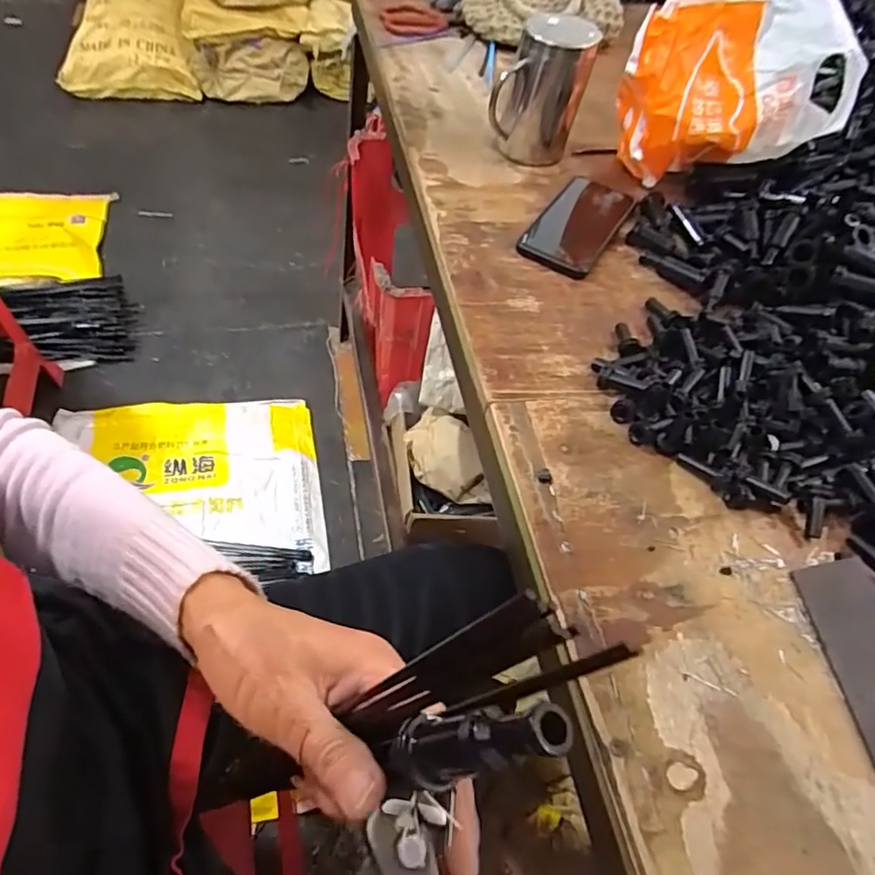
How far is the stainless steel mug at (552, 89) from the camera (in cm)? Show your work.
Edge pixels: (566, 13), (514, 163)
True size ≈ 17.1 cm
Size in the image = sqrt((566 - 514)^2 + (163 - 13)^2) = 159 px
Focal length ≈ 590 px
Distance from the camera = focal length * true size / size in the image = 590 * 17.1 / 159 = 63.5 cm
